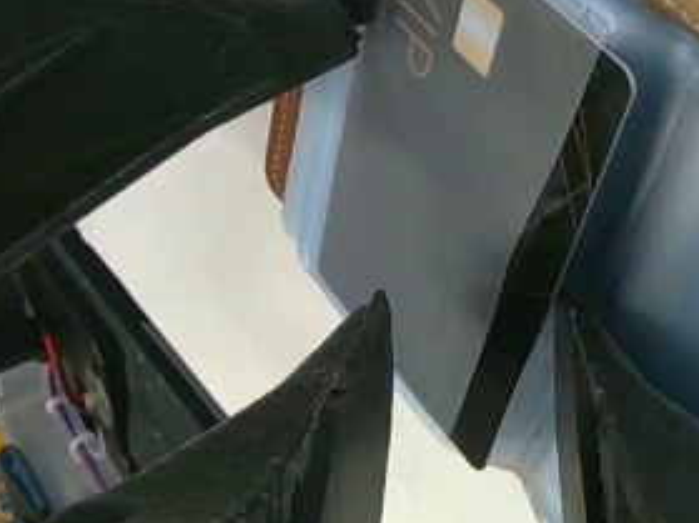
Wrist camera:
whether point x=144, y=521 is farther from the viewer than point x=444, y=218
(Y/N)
N
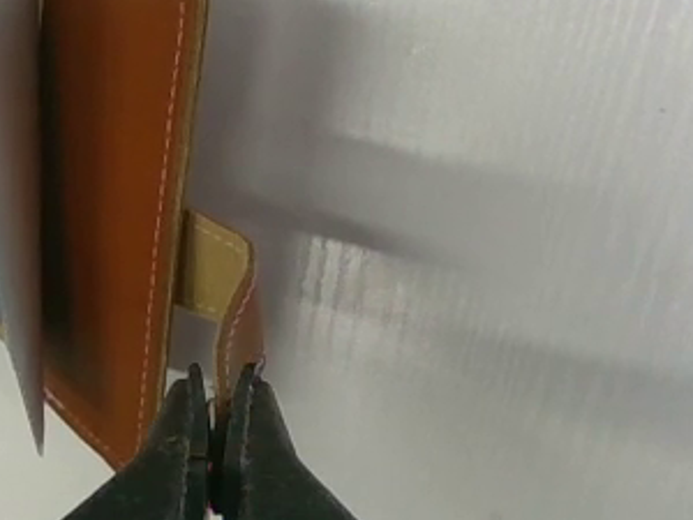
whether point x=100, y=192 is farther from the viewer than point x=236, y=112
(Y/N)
N
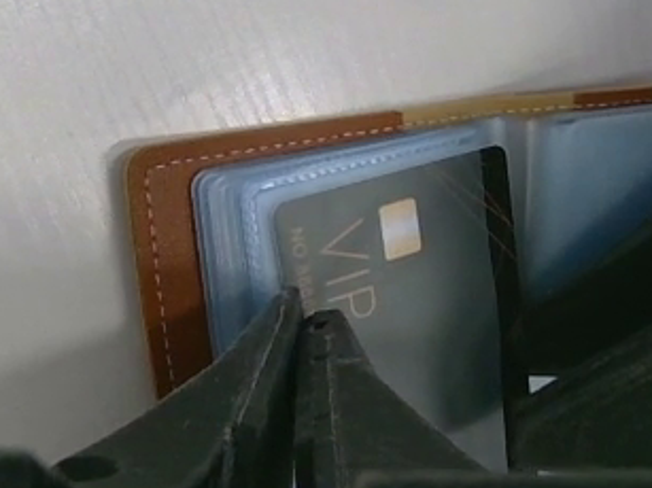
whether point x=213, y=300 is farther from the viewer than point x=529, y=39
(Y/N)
N
